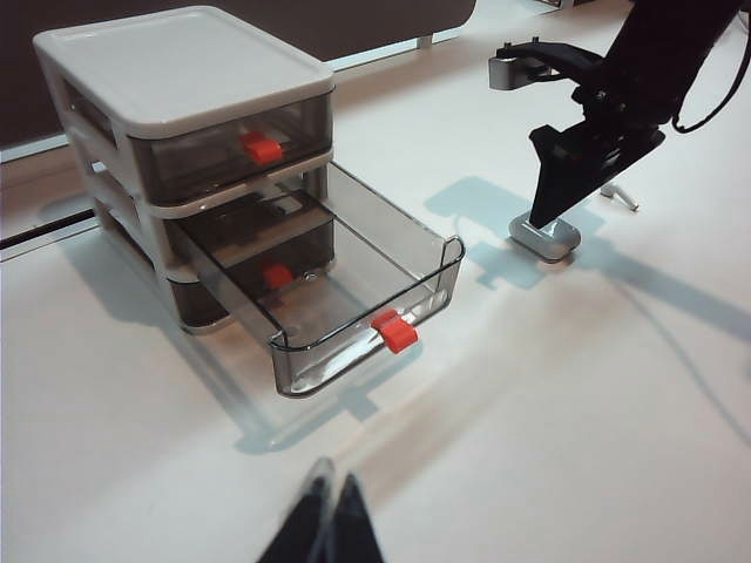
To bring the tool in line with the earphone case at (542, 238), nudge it right.
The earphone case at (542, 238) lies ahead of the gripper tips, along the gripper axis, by 34.8 cm.
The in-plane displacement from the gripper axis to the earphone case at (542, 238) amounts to 13.8 cm right and 10.6 cm down.
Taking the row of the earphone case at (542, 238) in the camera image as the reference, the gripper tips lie below it.
